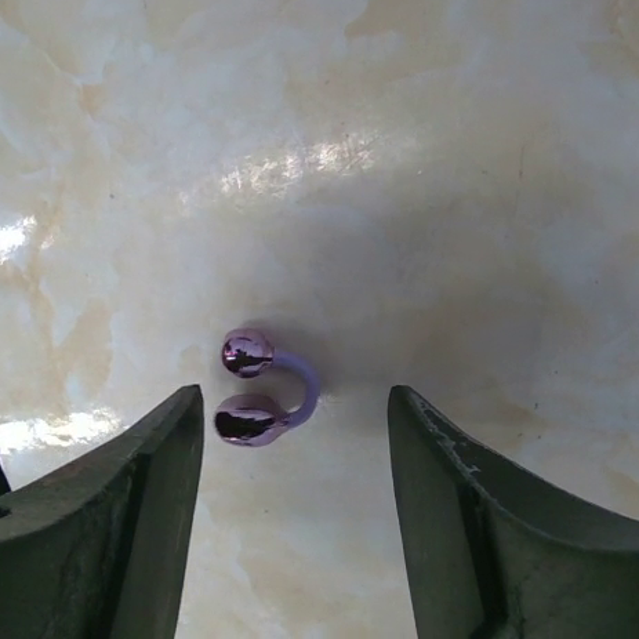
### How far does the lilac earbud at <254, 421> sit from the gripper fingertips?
1.2 centimetres

